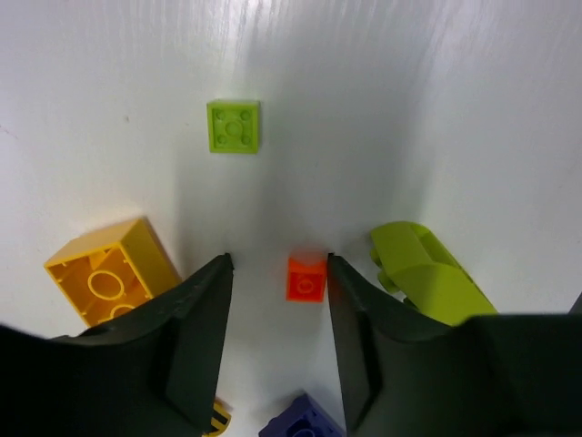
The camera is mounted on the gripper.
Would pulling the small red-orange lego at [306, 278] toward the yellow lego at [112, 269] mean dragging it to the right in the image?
no
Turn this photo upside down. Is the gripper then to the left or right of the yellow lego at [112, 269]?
left
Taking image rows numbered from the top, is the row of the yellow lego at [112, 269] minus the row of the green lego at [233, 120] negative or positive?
positive
